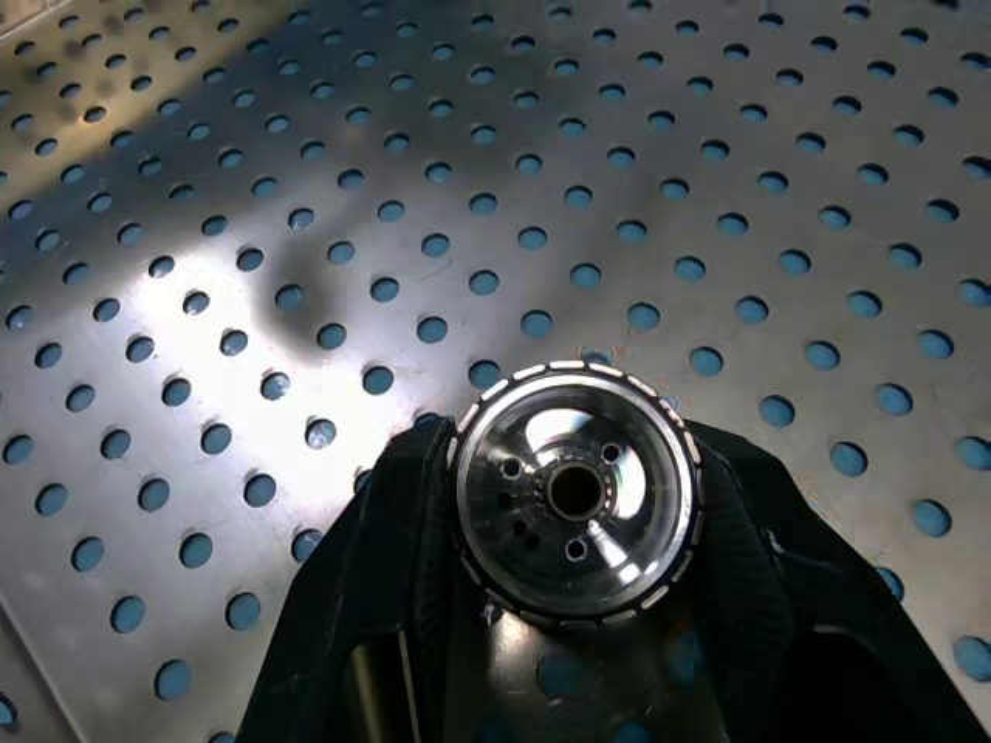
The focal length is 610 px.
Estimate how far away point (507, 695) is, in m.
0.093
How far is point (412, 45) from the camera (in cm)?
16.0
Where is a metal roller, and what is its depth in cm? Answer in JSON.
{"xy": [573, 493], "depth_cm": 8.5}
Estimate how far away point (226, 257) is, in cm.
13.5
